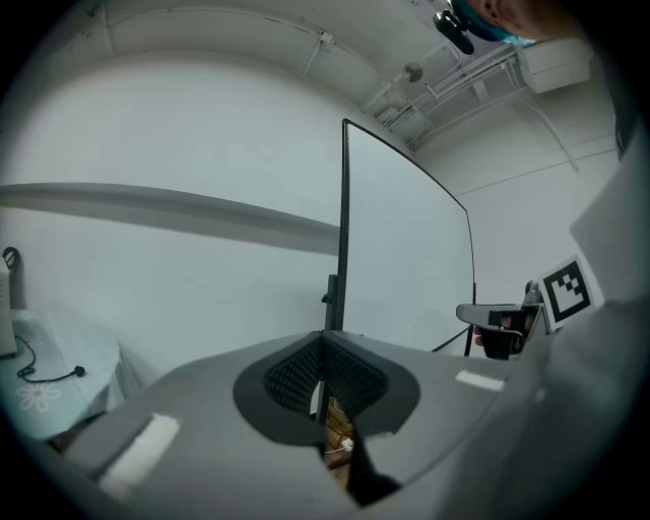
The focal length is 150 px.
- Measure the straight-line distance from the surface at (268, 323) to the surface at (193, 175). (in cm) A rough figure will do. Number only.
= 89
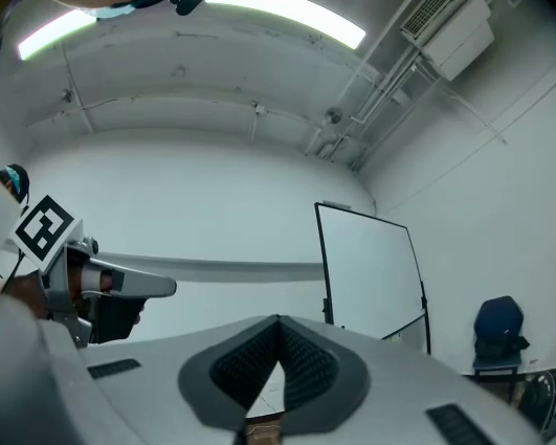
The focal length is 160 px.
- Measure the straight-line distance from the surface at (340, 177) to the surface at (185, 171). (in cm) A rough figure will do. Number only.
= 201
